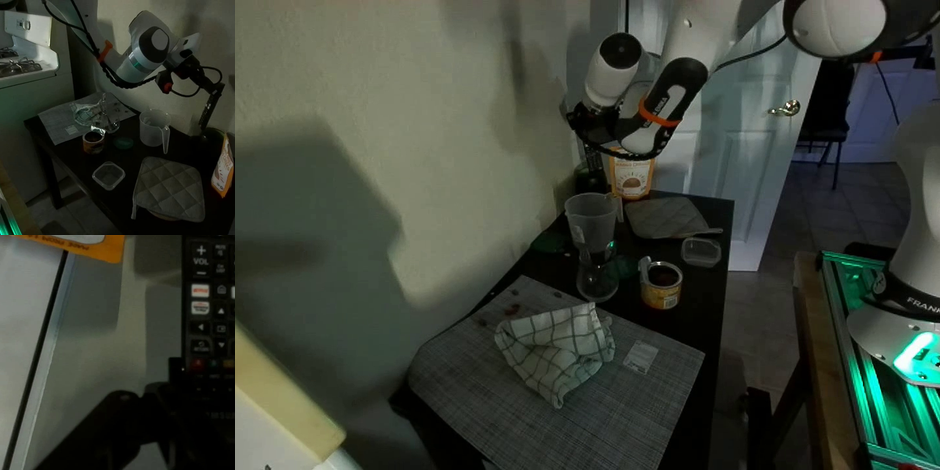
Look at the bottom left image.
Depth estimate for the surface at (25, 243), please.
79.2 centimetres
Depth estimate for the surface at (120, 397), please.
11.8 centimetres
Depth estimate for the black remote at (221, 299), please.
15.6 centimetres
Depth estimate for the surface at (115, 248), please.
22.8 centimetres
Depth estimate for the surface at (81, 307), please.
62.6 centimetres
Depth estimate for the surface at (77, 356), please.
57.2 centimetres
what's the real distance the surface at (25, 243) to the black remote at (221, 299)
74.3 centimetres
which one is more distant the surface at (118, 240) or the surface at (159, 264)
the surface at (159, 264)
